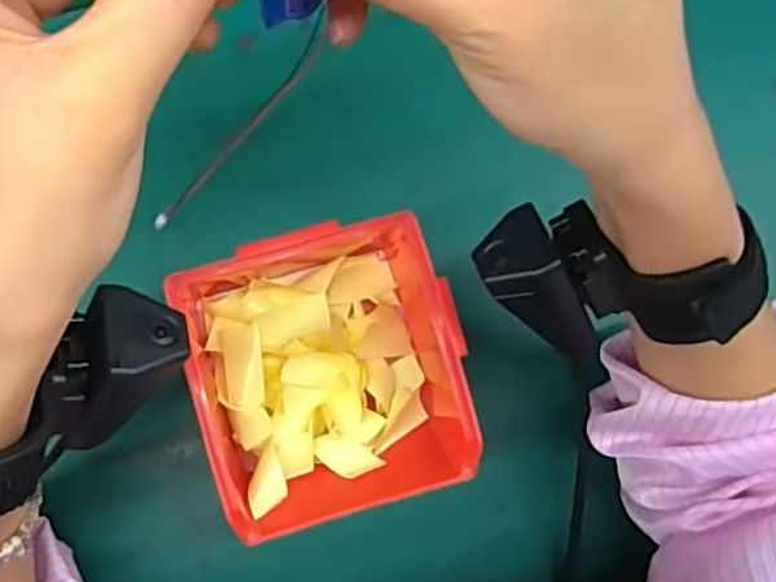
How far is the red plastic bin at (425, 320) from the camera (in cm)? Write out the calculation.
Edge pixels: (285, 233), (367, 510)
Physical size ≈ 14.6 cm
Apparent size = sqrt((367 - 285)^2 + (510 - 233)^2) = 289 px
Focal length ≈ 720 px
Depth = focal length * physical size / apparent size = 720 * 14.6 / 289 = 36.4 cm
